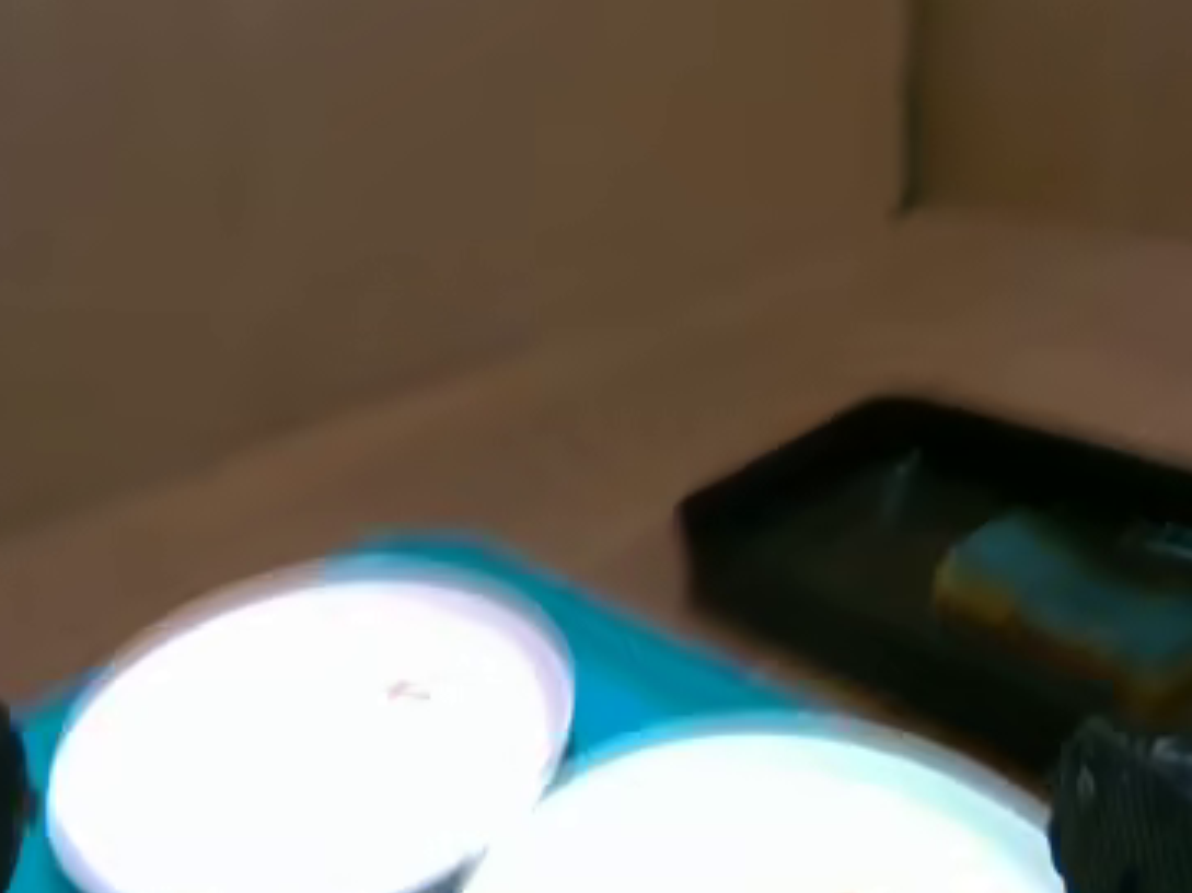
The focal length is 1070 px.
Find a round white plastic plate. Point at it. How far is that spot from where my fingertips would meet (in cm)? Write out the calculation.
Where the fingertips would meet: at (527, 758), depth ~ 9.5 cm
Round white plastic plate: at (313, 740), depth ~ 40.2 cm
Ahead = object depth - fingertip depth = 40.2 - 9.5 = 30.7 cm
Right of the fingertips ~ -8.4 cm
Down from the fingertips ~ 10.2 cm
Distance = sqrt(ahead**2 + right**2 + down**2) = sqrt(30.7**2 + (-8.4)**2 + 10.2**2) = 33.4 cm
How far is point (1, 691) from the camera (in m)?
0.46
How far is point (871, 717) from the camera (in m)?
0.39
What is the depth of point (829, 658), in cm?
41.0
